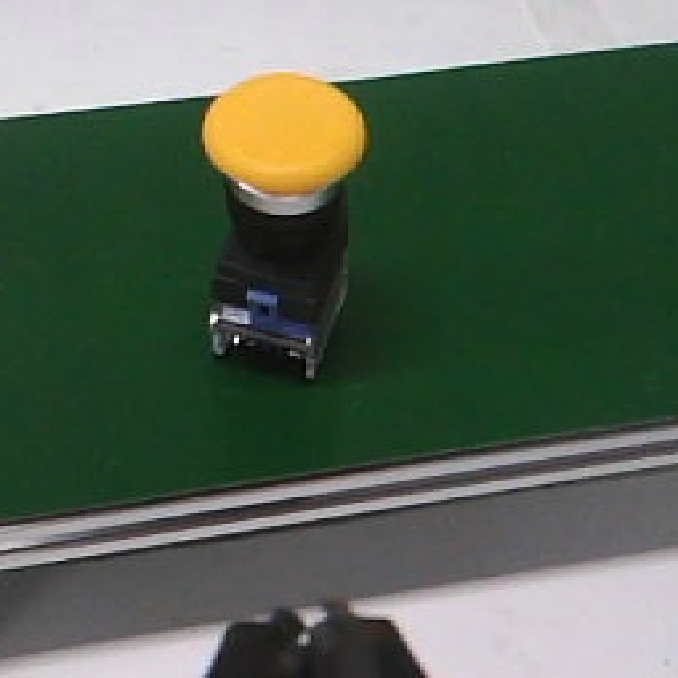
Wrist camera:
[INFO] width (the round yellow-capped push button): 37 millimeters
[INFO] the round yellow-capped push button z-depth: 300 millimeters
